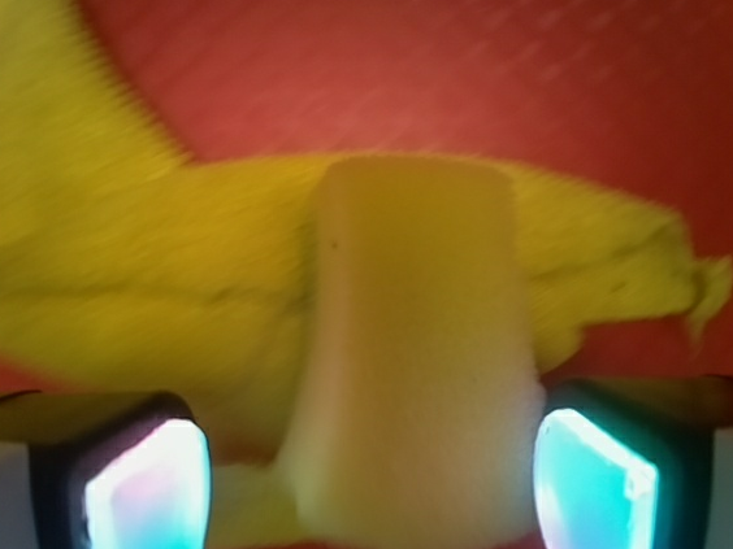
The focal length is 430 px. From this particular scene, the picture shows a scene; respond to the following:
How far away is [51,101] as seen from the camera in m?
0.09

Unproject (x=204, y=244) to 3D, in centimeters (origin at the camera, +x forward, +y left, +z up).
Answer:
(9.5, 3.6, 0.7)

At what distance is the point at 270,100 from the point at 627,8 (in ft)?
0.28

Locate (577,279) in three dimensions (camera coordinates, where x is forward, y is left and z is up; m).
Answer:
(0.099, -0.049, -0.001)

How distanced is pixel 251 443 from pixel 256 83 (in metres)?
0.08

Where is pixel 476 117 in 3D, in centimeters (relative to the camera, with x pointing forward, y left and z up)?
(9.6, -2.5, 3.5)

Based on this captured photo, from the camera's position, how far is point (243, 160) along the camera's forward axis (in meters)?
0.10

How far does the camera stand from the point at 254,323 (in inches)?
3.62

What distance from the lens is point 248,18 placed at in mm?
92

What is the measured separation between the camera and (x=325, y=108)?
3.73 inches

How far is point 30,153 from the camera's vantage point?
93 millimetres

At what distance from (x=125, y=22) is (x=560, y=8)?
0.10 m

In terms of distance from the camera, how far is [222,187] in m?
0.10

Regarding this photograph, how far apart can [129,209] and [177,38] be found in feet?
0.13

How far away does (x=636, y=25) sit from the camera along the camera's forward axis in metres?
0.09

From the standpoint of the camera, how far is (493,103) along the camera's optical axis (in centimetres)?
9.6

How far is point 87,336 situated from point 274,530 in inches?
2.45
